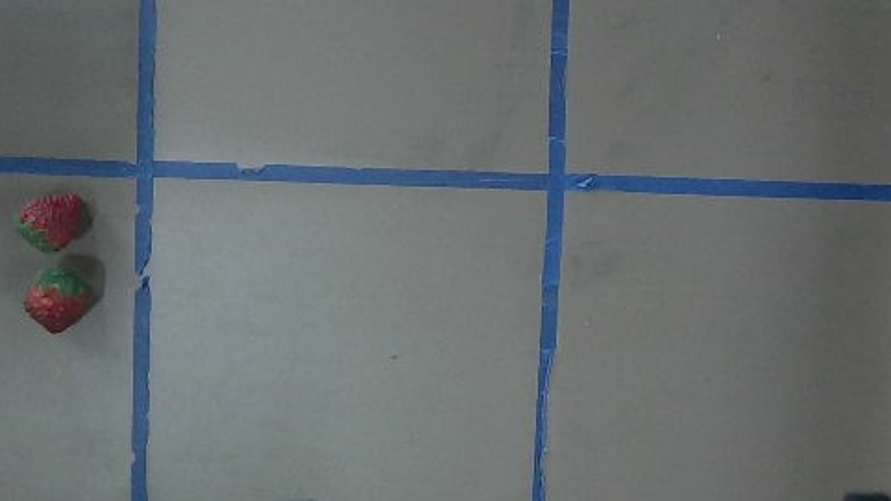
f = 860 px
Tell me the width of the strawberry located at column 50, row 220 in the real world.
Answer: The real-world width of the strawberry located at column 50, row 220 is close to 3.7 centimetres.
